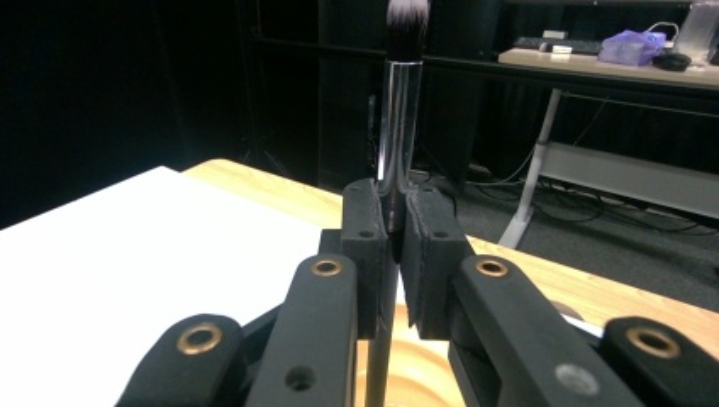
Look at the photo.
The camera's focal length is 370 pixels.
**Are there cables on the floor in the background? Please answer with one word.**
Yes

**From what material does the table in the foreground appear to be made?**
The table appears to be made of light-coloured wood.

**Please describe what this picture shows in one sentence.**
A black robotic gripper holds a brush upright above a light wooden table partly covered by a white sheet, with a desk and cables visible in the background.

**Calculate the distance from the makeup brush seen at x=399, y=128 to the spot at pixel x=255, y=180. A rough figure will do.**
That's roughly 48 cm.

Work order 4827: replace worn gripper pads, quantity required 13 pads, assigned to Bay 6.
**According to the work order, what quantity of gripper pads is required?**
13 pads

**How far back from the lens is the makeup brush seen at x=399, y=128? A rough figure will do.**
Somewhere near 9 cm.

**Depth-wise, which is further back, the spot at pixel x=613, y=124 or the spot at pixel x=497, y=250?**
The spot at pixel x=613, y=124 is farther.

